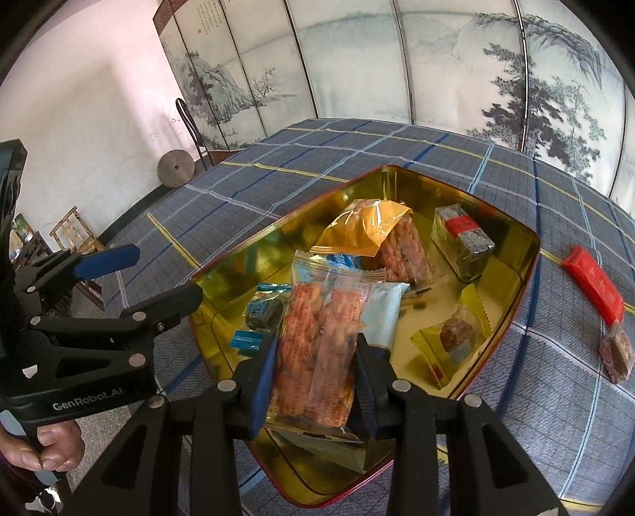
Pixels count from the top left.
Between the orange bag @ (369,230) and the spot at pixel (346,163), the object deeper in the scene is the spot at pixel (346,163).
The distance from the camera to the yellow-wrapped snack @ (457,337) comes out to 0.13 metres.
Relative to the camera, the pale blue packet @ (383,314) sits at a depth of 0.15 metres.
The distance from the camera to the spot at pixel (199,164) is 2.42 metres.
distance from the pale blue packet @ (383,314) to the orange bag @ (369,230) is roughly 0.07 metres
